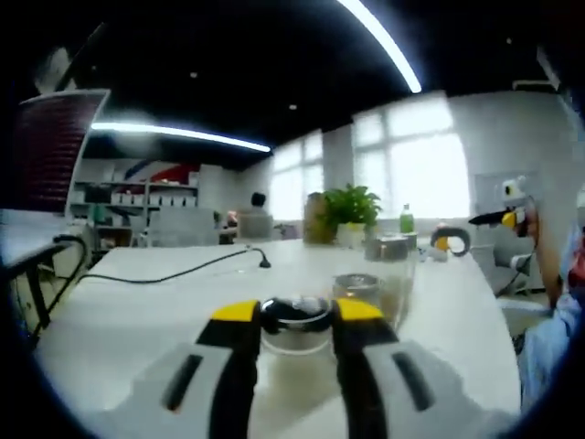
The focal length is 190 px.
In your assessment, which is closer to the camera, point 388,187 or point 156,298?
point 156,298

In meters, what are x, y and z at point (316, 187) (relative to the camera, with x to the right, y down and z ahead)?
(0.349, -0.545, 3.532)

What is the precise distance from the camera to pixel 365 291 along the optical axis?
0.145 m

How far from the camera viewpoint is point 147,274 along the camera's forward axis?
0.365 metres

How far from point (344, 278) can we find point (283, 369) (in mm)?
109

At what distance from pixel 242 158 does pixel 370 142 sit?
13.182ft

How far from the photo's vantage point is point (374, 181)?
2.652 m

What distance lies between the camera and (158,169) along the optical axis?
3.995 meters

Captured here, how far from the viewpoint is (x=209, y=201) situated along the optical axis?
4964 millimetres

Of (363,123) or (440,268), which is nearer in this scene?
(440,268)

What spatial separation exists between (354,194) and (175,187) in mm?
4828

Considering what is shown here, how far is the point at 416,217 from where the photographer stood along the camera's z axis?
7.130ft

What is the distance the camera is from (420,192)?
213.0cm

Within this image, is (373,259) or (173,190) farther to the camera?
(173,190)

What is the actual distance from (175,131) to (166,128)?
0.605 ft

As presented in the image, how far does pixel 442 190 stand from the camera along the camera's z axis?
1.891m

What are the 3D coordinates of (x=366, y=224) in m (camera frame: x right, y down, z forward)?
(0.429, 0.047, 1.149)
